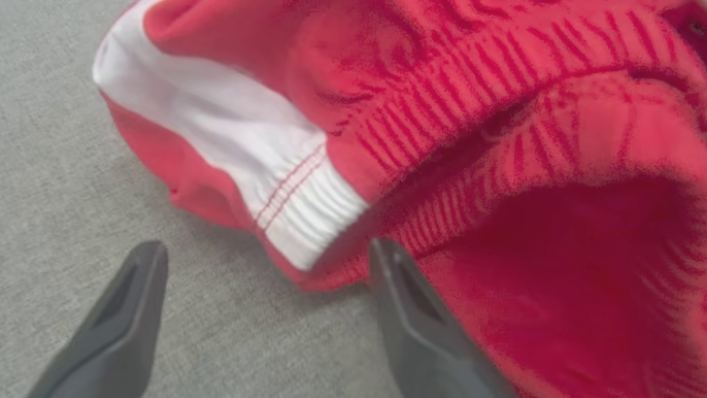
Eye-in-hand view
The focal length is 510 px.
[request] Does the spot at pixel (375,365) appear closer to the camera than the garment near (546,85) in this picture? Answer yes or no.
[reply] No
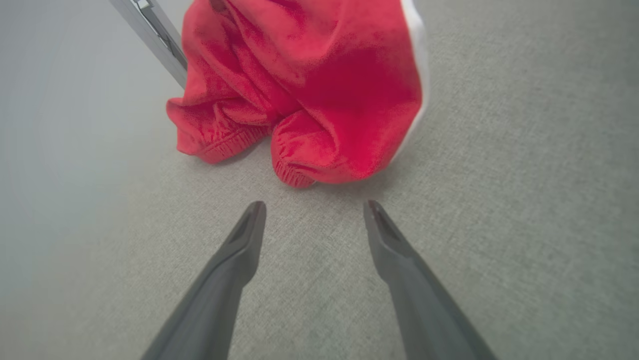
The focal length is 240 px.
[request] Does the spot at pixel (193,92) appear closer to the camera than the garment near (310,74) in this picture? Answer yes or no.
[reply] No
